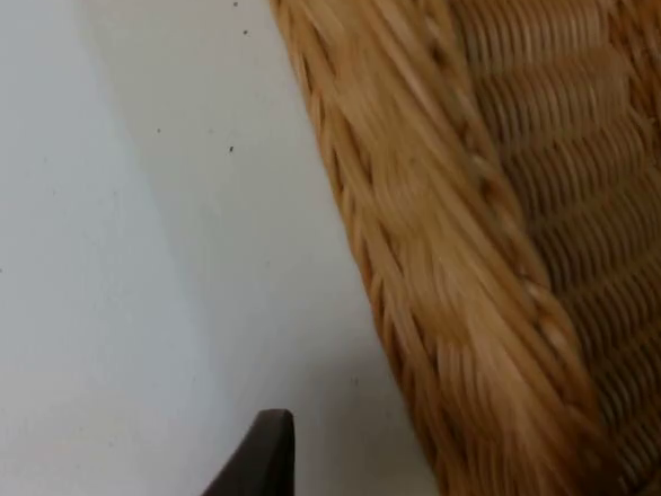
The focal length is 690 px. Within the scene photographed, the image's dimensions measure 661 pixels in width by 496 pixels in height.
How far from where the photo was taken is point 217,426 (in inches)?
6.78

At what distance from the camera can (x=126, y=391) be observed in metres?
0.162

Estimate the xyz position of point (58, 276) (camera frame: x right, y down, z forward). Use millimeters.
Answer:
(-62, 7, 158)

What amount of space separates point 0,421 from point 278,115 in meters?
0.109

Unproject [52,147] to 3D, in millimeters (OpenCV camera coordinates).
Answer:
(-65, -24, 164)

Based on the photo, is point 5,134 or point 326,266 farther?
point 326,266

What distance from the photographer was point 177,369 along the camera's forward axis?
170 mm

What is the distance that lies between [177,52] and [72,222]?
57mm

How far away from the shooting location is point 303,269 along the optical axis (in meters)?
0.197

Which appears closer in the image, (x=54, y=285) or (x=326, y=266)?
(x=54, y=285)

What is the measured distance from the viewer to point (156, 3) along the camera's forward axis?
18.8 cm

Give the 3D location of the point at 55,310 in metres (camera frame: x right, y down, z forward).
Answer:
(-0.062, 0.014, 0.156)

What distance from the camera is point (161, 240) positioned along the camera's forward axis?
0.174 m

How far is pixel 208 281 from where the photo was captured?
7.06 inches

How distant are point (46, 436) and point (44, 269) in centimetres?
3.7

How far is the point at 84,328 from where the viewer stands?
159 mm

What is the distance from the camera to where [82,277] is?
6.35 inches

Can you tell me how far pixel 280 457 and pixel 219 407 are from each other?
0.082 m

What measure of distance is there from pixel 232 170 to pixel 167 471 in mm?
80
